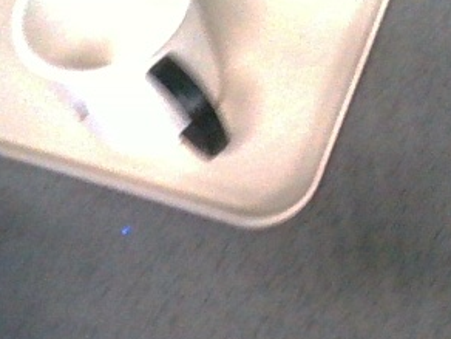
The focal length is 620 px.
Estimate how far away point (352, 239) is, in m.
0.323
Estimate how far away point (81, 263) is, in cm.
35.3
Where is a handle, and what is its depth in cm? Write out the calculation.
Position in the image: (204, 130)
Edges: (162, 57), (215, 153)
Size in the image = √((215 - 162)² + (153 - 57)²) = 110 px
Real size ≈ 5.7 cm
Distance = focal length × real size / size in the image = 620 × 5.7 / 110 = 32.1 cm
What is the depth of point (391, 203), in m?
0.325
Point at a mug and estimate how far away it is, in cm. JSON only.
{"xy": [107, 14], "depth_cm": 36.7}
